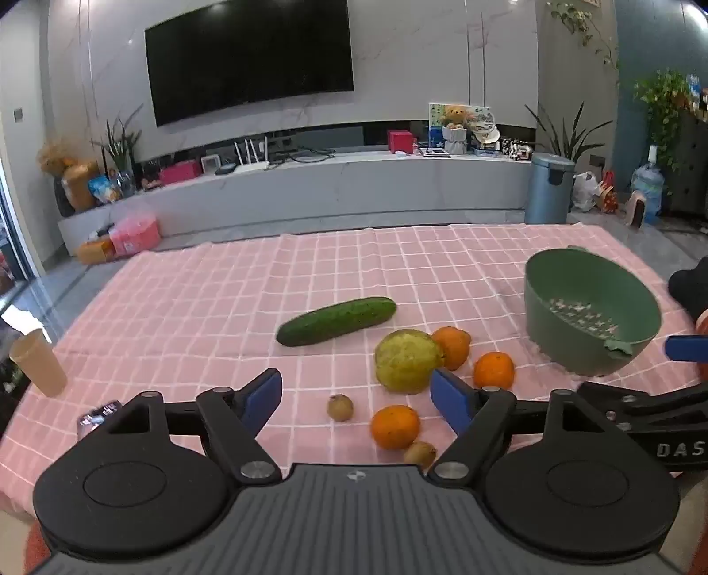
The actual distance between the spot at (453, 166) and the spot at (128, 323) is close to 1666 mm.
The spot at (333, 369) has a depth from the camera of 363 mm.
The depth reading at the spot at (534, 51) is 1390 mm.
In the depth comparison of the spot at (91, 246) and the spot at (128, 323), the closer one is the spot at (128, 323).
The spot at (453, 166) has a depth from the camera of 1637 mm.
